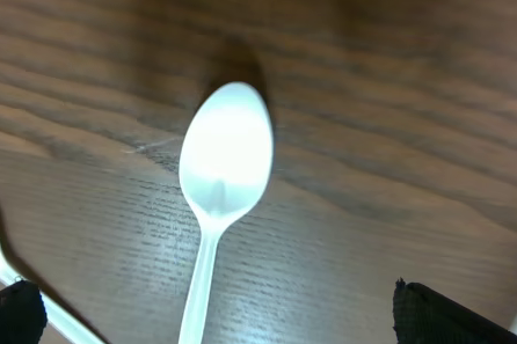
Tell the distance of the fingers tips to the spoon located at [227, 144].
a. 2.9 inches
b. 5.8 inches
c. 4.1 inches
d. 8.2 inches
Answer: a
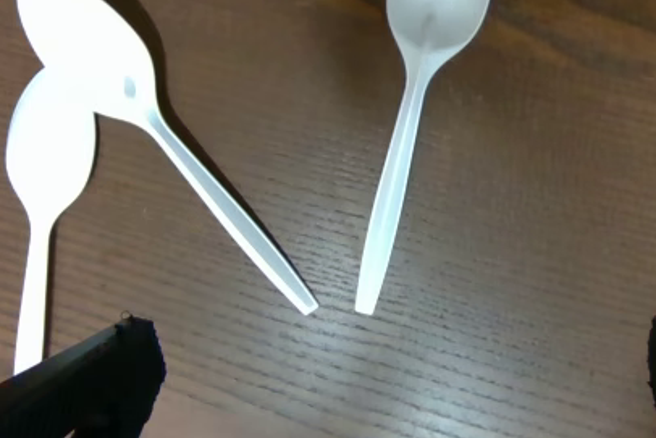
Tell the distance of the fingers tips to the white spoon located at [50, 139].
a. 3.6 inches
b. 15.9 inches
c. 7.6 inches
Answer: c
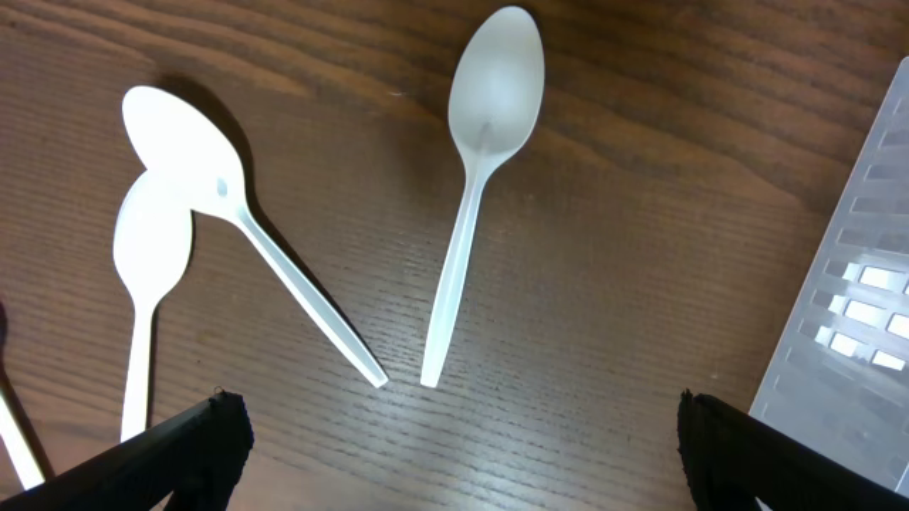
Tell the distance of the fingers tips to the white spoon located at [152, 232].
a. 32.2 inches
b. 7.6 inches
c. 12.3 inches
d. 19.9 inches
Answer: b
